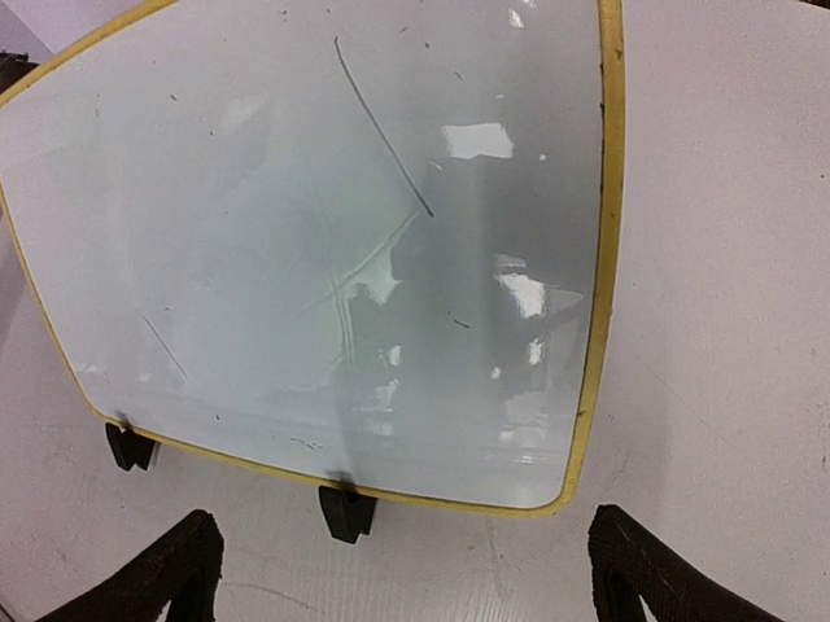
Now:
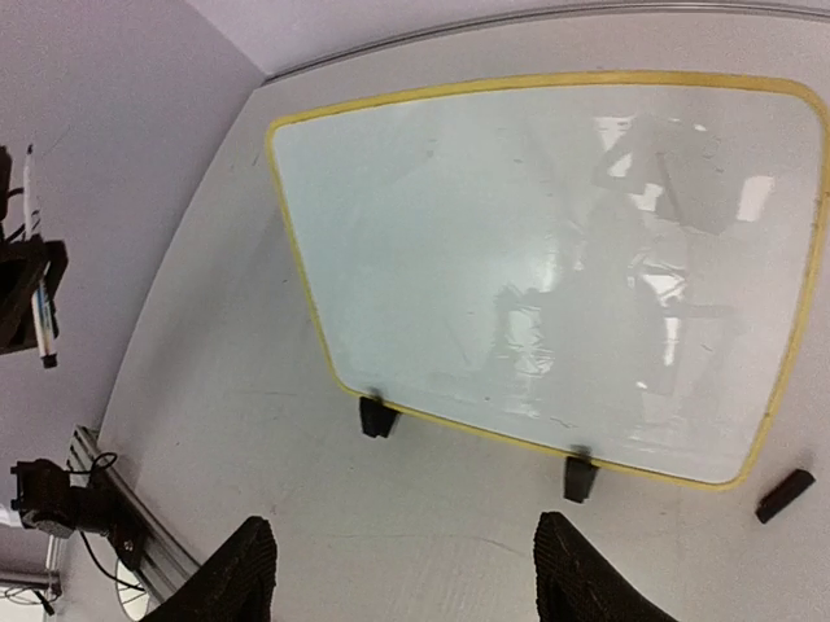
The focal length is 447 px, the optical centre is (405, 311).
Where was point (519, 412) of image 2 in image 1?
[256, 433]
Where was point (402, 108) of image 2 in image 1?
[74, 65]
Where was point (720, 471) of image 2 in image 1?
[531, 493]
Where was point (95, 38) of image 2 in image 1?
out of view
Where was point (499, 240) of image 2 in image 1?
[172, 208]
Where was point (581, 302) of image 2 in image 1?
[275, 278]
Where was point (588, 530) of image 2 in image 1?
[377, 573]
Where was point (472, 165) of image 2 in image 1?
[134, 117]
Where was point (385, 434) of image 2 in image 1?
[145, 466]
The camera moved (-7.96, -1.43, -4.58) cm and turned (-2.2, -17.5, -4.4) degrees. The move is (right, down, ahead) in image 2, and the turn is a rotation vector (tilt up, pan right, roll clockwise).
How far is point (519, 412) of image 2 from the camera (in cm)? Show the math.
In image 1: (256, 433)
Lens distortion: too large to triangulate
Estimated depth ≈ 25.7 cm
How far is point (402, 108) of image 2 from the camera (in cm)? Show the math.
In image 1: (74, 65)
Lens distortion: too large to triangulate
Estimated depth ≈ 20.0 cm
